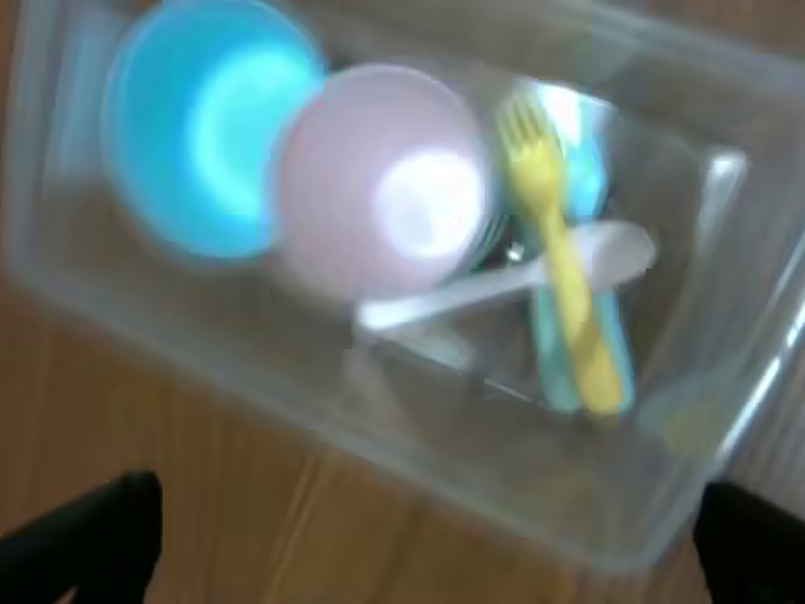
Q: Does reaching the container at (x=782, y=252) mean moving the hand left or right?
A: right
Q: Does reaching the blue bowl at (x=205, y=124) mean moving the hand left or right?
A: left
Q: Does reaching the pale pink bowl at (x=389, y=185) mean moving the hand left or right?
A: left
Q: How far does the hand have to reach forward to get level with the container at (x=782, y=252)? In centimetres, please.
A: 16.9
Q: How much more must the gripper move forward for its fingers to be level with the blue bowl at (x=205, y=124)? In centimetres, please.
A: 24.3
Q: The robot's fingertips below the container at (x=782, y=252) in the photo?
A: yes
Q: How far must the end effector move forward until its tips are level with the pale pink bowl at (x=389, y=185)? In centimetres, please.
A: 9.6
